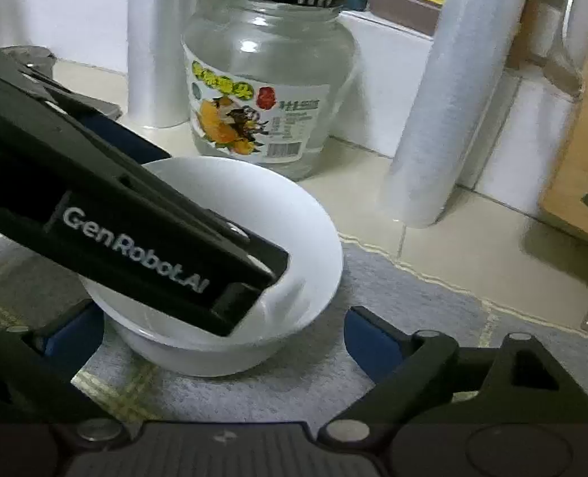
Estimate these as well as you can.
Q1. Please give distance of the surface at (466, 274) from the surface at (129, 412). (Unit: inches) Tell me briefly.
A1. About 8.4 inches apart.

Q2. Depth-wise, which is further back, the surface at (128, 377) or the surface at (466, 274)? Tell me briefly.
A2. The surface at (466, 274) is further away.

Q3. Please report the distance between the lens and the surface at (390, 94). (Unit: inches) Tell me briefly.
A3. It's roughly 12.3 inches from the lens.

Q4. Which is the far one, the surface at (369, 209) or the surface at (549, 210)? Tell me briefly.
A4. The surface at (369, 209) is the farther one.

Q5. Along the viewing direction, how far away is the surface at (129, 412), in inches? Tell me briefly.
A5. 5.9 inches, roughly.

